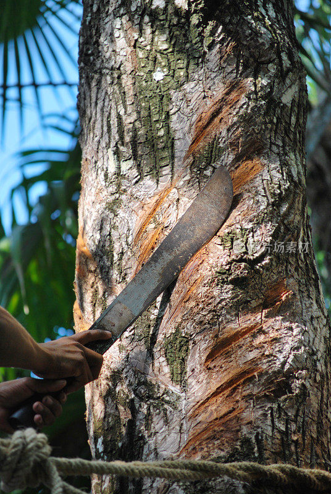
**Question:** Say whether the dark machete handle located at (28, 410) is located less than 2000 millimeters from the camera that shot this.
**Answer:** Yes

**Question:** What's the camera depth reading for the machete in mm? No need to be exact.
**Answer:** Approximately 1179 millimeters

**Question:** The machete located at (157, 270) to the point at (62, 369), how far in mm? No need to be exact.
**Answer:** Approximately 240 millimeters

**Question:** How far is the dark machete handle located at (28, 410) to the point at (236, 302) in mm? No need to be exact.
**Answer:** Approximately 388 millimeters

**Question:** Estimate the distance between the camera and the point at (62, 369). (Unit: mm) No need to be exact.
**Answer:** Approximately 1087 millimeters

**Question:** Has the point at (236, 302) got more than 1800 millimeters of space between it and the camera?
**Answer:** No

